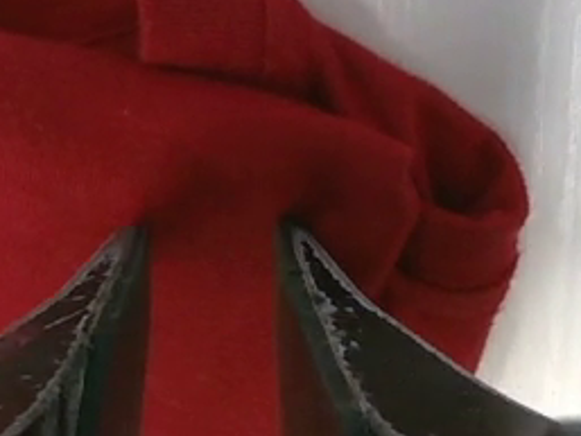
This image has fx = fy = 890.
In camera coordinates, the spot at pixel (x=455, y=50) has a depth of 5.3 inches.
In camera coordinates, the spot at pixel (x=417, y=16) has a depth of 5.3 inches.
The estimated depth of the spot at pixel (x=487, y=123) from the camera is 5.5 inches.
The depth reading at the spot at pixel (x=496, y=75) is 5.3 inches.
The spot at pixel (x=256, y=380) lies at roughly 6.6 inches from the camera.
